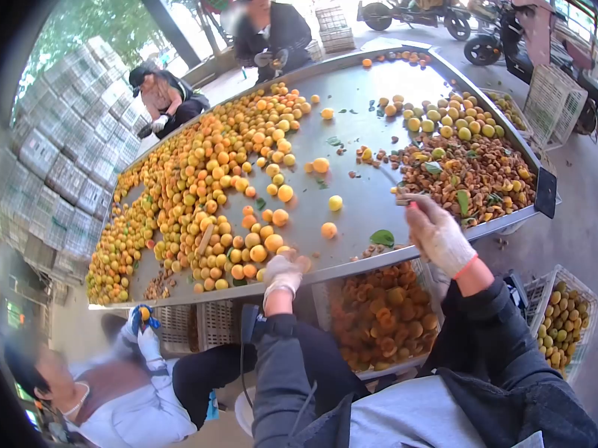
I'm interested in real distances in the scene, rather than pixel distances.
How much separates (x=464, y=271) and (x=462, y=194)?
288 mm

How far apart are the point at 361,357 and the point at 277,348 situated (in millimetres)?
395

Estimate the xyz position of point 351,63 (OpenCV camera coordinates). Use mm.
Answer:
(268, -894, 1027)

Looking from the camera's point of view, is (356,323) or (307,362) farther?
(356,323)

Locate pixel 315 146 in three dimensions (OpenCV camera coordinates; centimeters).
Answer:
(5.6, -27.4, 77.6)

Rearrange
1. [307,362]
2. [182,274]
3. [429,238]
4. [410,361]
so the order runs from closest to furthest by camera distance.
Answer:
[429,238] → [307,362] → [410,361] → [182,274]

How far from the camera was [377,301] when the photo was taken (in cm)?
66.0

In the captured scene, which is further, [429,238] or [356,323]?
[356,323]

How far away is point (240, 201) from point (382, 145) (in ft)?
1.692

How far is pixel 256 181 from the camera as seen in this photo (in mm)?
819

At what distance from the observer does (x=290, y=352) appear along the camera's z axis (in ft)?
1.143

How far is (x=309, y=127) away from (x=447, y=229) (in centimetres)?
70.4

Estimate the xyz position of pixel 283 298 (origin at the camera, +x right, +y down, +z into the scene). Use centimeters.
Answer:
(-3.0, 13.6, 40.7)

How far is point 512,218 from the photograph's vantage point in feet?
1.338

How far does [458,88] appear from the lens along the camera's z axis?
0.677 metres

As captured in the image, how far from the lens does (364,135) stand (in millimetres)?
716

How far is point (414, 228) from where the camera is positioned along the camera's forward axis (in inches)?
11.55

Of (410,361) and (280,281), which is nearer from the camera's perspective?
(280,281)

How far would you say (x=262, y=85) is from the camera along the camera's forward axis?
1079 mm

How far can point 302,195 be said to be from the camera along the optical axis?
0.703 meters

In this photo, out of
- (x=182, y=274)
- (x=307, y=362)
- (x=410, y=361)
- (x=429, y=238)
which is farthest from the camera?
(x=182, y=274)

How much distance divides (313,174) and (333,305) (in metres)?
0.434

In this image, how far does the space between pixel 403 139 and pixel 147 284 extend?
1.107 meters
